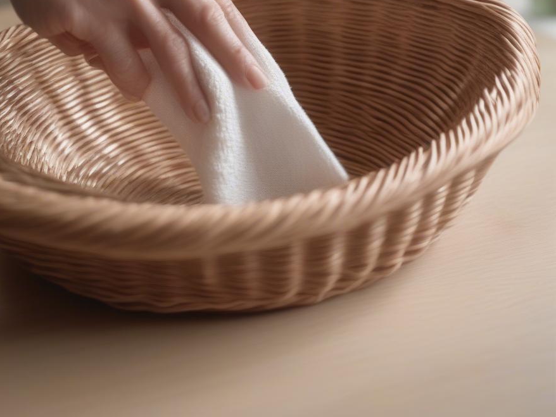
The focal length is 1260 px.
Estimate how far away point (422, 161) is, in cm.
61.6
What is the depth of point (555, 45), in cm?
108.0
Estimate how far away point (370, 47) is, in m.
0.88
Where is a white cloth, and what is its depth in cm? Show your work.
Position in the image: (244, 131)
Edges: (142, 54), (332, 185)
Size in pixels = √((332 − 142)² + (185 − 54)²) = 231 px
Real size ≈ 13.5 cm
Depth = focal length × real size / size in pixels = 1260 × 13.5 / 231 = 73.6 cm
